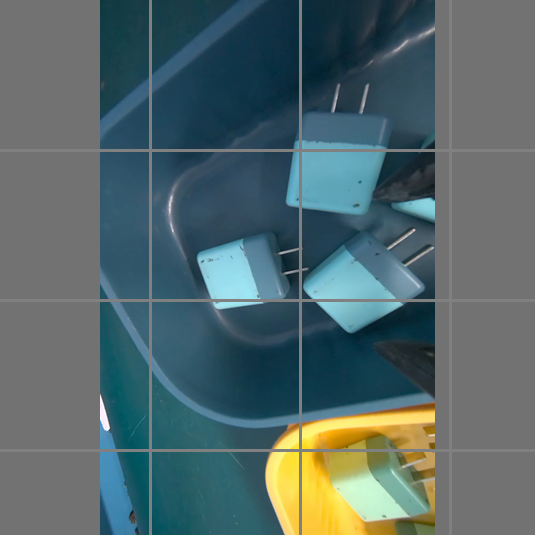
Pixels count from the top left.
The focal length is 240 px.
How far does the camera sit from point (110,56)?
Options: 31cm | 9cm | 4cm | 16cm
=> 16cm
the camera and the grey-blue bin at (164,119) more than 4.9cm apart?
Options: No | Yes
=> Yes
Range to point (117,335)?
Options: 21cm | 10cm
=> 21cm
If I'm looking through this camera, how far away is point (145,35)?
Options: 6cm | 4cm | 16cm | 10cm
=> 16cm
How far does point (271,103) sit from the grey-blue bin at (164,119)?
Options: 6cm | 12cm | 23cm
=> 6cm
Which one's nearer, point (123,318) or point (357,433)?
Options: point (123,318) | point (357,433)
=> point (123,318)
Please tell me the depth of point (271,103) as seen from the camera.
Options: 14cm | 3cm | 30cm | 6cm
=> 14cm
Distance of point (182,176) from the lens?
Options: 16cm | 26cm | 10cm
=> 16cm
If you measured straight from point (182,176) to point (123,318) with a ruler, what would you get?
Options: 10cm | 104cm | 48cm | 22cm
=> 10cm
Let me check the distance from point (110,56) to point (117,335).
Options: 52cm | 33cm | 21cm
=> 21cm
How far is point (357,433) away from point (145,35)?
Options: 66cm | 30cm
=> 30cm
